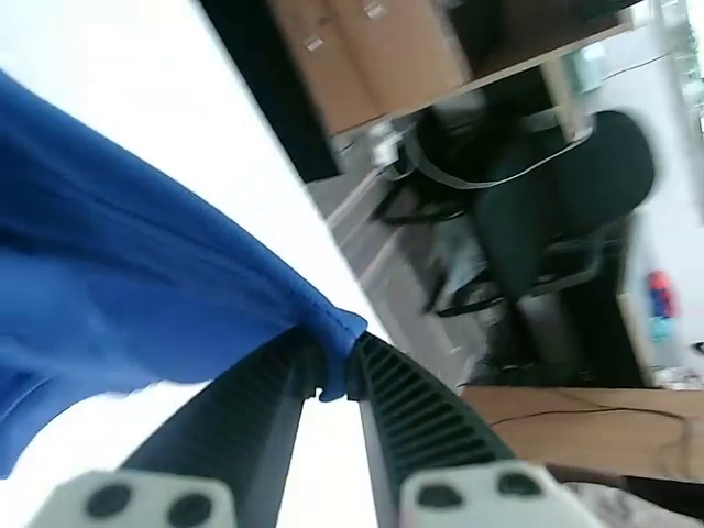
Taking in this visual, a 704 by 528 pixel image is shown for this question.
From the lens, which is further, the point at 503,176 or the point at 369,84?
the point at 503,176

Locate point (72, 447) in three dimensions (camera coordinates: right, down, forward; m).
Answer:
(-0.153, 0.106, 0.280)

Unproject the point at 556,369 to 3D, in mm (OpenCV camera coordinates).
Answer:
(961, 509, 2297)

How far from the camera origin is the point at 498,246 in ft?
5.45

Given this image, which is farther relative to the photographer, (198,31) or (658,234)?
(658,234)

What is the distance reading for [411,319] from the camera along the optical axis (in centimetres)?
190.5

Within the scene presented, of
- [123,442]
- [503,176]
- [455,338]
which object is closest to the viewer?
[123,442]

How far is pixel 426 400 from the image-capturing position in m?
0.10

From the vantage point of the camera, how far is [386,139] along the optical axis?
5.960 ft

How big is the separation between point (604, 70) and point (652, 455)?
1495 mm

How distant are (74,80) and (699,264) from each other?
2.61 m

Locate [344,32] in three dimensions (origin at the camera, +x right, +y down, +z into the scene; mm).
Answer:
(-3, -583, 1297)

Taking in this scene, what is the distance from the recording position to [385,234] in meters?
1.85

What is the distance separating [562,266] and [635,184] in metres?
0.38

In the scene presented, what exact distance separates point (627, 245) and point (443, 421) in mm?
2138

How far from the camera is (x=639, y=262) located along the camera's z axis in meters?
2.09

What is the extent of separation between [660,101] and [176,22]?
7.213 ft

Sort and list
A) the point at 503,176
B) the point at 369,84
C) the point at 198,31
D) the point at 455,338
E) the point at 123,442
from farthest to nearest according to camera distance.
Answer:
the point at 455,338, the point at 503,176, the point at 369,84, the point at 198,31, the point at 123,442

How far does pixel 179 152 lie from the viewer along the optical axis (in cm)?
36.5

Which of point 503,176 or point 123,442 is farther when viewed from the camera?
point 503,176

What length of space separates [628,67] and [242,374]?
2.37 m

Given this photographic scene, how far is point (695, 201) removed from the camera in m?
2.13

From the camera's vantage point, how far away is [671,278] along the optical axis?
7.647ft
